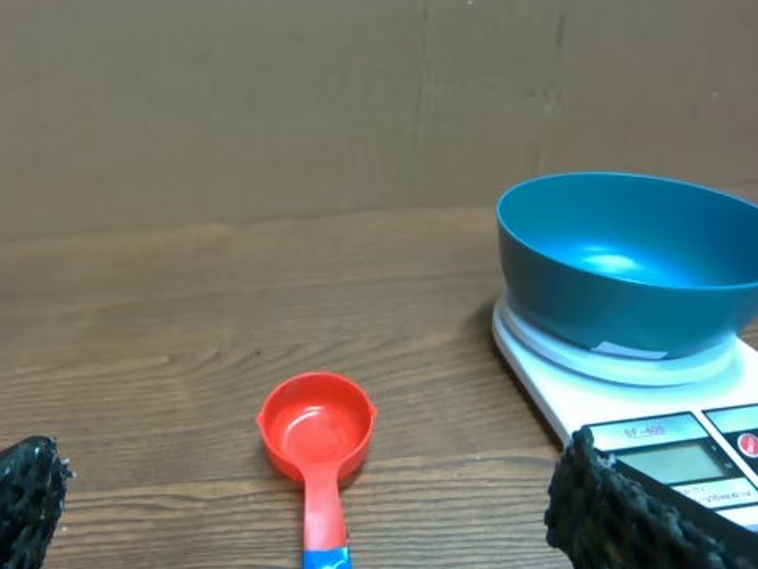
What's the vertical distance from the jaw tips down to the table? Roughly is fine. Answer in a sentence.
The tips are 166 millimeters up.
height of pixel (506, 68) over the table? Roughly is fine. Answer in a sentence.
It's 151 millimeters up.
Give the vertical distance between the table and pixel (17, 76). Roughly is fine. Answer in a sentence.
Its height is 175 millimeters.
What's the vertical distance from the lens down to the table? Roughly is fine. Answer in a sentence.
The camera is at 243 millimeters.
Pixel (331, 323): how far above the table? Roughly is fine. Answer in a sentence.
Its height is 0 millimeters.
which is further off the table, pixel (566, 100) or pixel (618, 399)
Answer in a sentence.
Pixel (566, 100) is higher.
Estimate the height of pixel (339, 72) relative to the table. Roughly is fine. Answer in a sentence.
It's 157 millimeters up.
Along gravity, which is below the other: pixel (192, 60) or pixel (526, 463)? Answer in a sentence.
It's pixel (526, 463).
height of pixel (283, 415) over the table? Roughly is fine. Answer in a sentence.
It's 18 millimeters up.
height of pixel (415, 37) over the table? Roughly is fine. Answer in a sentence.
It's 187 millimeters up.
